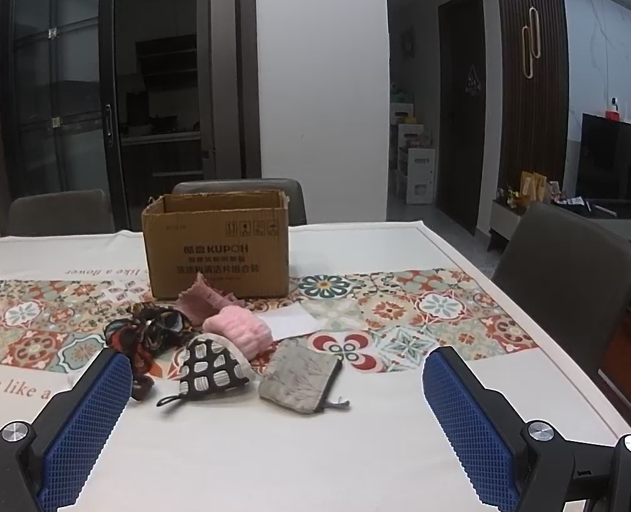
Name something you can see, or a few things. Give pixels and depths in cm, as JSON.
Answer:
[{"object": "open box", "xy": [217, 246], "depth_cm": 57.7}, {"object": "dark scarf", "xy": [147, 333], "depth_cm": 46.1}, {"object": "checked pouch", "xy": [212, 364], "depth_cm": 41.5}, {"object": "grey pouch", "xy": [299, 377], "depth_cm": 42.5}, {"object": "pink cloth", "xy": [240, 330], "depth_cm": 45.9}]

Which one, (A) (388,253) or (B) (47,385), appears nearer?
(B) (47,385)

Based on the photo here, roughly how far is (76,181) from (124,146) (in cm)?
184.5

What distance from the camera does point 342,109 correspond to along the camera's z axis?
161.1 centimetres

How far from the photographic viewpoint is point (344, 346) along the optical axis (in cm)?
50.6

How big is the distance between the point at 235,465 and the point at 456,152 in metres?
3.489

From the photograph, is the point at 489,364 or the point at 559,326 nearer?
the point at 489,364

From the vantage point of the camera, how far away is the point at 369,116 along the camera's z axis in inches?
64.24

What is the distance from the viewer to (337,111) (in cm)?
161.2

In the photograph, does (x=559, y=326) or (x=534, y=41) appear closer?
(x=559, y=326)

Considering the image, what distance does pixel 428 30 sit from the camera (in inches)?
132.33

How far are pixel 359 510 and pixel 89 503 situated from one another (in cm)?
24.2

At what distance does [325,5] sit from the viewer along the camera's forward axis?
142.1 centimetres

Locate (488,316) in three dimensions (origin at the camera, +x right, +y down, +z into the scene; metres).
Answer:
(0.278, 0.097, 0.568)

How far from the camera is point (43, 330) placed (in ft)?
1.611

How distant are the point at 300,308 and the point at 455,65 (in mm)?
3392

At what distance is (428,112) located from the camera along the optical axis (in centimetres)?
372.1

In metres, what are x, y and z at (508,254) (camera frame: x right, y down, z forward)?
(0.443, 0.000, 0.800)
